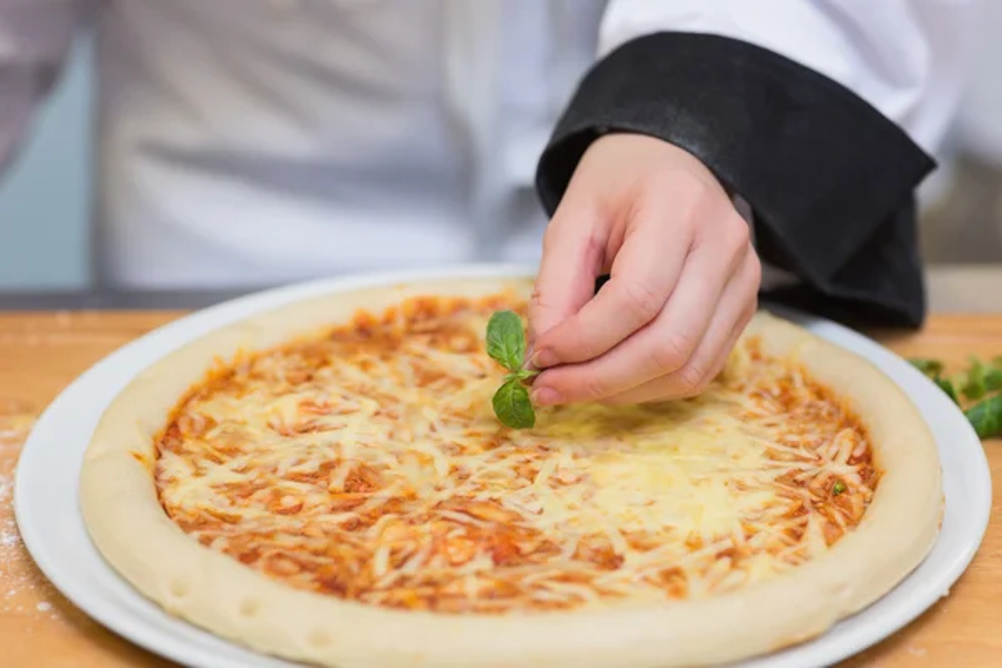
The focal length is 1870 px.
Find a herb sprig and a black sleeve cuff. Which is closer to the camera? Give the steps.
Herb sprig: pixel (516, 366), depth ≈ 67.3 cm
Black sleeve cuff: pixel (770, 162), depth ≈ 74.6 cm
Depths: 67.3 < 74.6
Closer to the camera: herb sprig
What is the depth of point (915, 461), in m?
0.65
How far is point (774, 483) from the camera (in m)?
0.64
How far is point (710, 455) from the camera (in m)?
0.66
